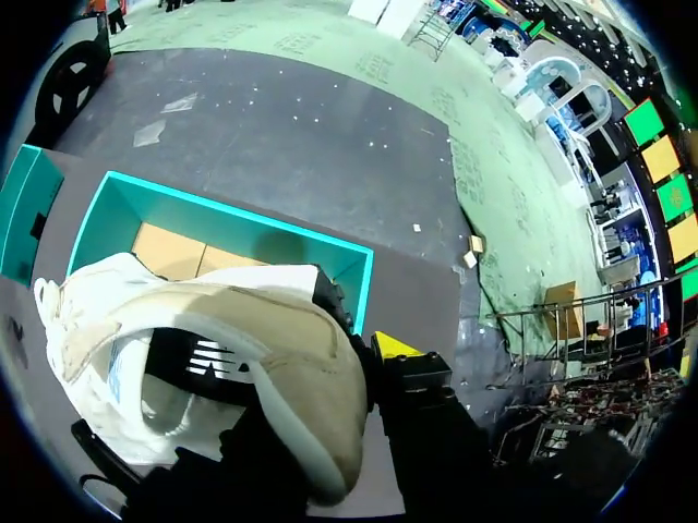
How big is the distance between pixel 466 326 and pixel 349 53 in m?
3.050

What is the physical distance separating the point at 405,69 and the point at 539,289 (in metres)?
3.181

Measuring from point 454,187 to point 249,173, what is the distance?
1.557m

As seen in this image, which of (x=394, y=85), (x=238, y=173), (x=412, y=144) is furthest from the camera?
(x=394, y=85)

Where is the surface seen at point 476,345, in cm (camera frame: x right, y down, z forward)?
(87.0, 66.2, 135.2)

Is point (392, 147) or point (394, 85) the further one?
point (394, 85)

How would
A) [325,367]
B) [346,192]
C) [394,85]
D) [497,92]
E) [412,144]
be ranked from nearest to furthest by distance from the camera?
[325,367] → [346,192] → [412,144] → [394,85] → [497,92]

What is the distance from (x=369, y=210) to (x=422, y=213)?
0.410 meters

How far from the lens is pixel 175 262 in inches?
11.08

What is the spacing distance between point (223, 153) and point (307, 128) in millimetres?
599

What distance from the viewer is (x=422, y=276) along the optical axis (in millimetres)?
435

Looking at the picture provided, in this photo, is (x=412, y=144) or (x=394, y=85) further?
(x=394, y=85)

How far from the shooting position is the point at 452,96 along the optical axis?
2529 mm

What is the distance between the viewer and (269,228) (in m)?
0.224

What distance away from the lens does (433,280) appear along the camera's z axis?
44.1 cm

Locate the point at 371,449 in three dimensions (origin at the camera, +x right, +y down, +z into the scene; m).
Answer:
(0.035, 0.352, 0.297)

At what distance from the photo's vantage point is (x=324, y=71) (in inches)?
68.09

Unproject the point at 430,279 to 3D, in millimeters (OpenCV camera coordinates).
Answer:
(156, 56, 439)

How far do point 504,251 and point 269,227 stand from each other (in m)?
2.110

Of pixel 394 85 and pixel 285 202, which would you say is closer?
pixel 285 202

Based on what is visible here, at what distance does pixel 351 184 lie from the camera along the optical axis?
4.569 ft

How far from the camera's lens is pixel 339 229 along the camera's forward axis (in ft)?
4.164

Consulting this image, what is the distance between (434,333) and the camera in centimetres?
40.7
